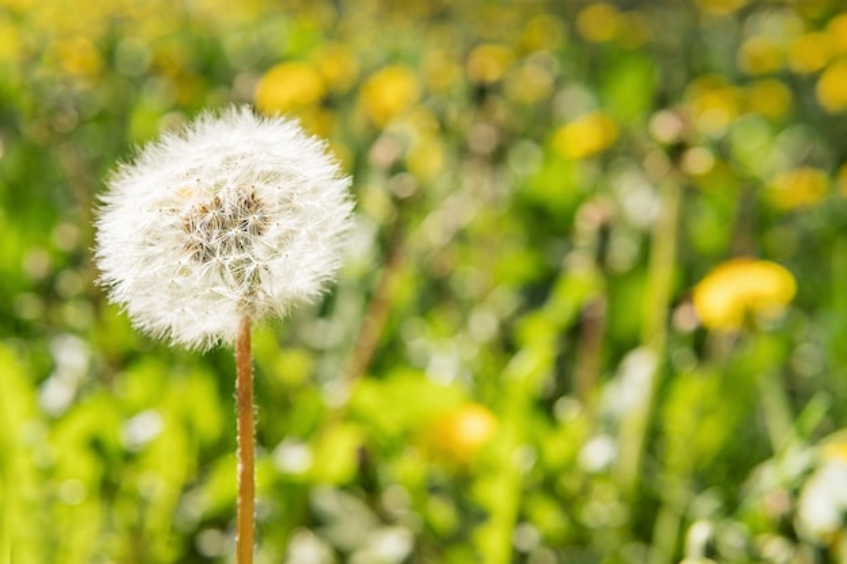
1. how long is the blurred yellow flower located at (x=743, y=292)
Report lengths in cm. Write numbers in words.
Three centimetres.
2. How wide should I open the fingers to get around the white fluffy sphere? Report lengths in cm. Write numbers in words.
Four centimetres.
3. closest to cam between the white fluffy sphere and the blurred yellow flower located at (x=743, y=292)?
The white fluffy sphere.
